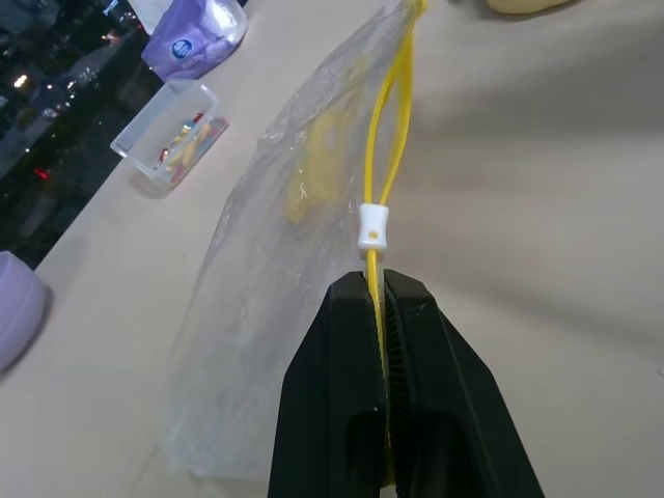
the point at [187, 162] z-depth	399 millimeters
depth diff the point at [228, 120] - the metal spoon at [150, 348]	not in this picture
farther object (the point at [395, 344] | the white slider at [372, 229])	the white slider at [372, 229]
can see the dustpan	no
